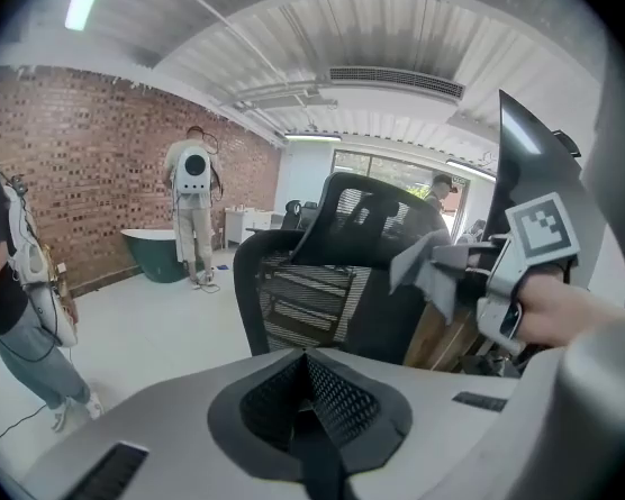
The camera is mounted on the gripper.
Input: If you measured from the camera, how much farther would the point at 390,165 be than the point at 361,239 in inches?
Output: 117.6 in
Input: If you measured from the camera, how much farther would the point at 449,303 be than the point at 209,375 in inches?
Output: 5.4 in
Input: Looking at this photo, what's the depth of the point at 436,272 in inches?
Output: 8.7 in
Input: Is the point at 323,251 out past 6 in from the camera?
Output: yes
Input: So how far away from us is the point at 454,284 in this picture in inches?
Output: 7.6 in
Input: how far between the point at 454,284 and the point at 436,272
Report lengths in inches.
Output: 1.3 in
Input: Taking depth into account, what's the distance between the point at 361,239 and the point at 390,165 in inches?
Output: 150.9 in
